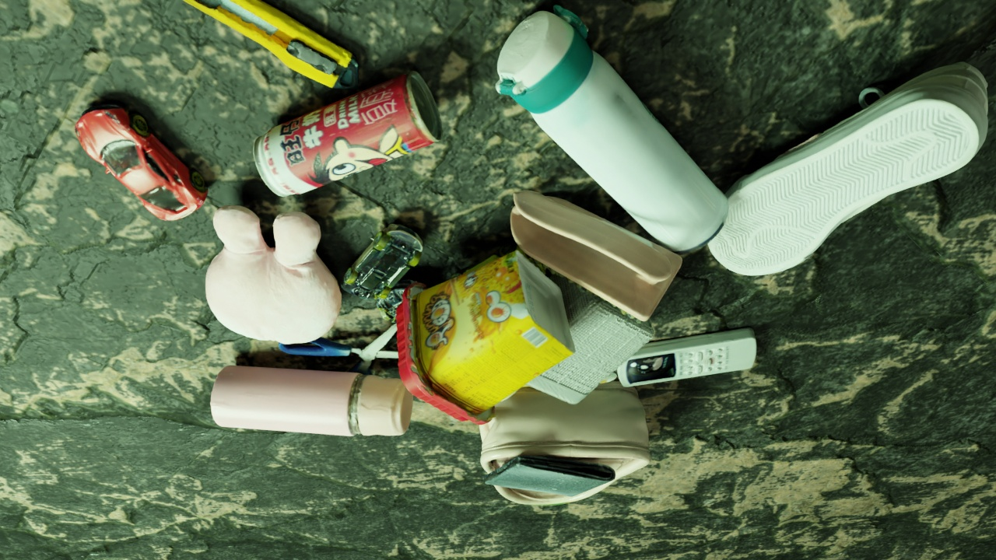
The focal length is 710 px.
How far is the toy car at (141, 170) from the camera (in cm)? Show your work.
Opposite edges: (88, 110), (192, 213)
Physical size parallel to the image plane: about 11.4 cm
Size in pixels = sqrt((192 - 88)^2 + (213 - 110)^2) = 146 px
Depth = focal length * physical size / size in pixels = 710 * 11.4 / 146 = 55.4 cm
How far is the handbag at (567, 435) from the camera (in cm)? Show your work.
Opposite edges: (481, 444), (648, 444)
Physical size parallel to the image plane: about 20.4 cm
Size in pixels = 648 - 481 = 167 px
Depth = focal length * physical size / size in pixels = 710 * 20.4 / 167 = 86.7 cm
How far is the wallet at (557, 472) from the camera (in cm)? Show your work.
Opposite edges: (500, 466), (611, 480)
Physical size parallel to the image plane: about 12.6 cm
Size in pixels = sqrt((611 - 500)^2 + (480 - 466)^2) = 112 px
Depth = focal length * physical size / size in pixels = 710 * 12.6 / 112 = 79.9 cm
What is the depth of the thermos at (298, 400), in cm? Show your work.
Opposite edges: (211, 396), (412, 408)
Physical size parallel to the image plane: about 21.3 cm
Size in pixels = sqrt((412 - 211)^2 + (408 - 396)^2) = 201 px
Depth = focal length * physical size / size in pixels = 710 * 21.3 / 201 = 75.2 cm
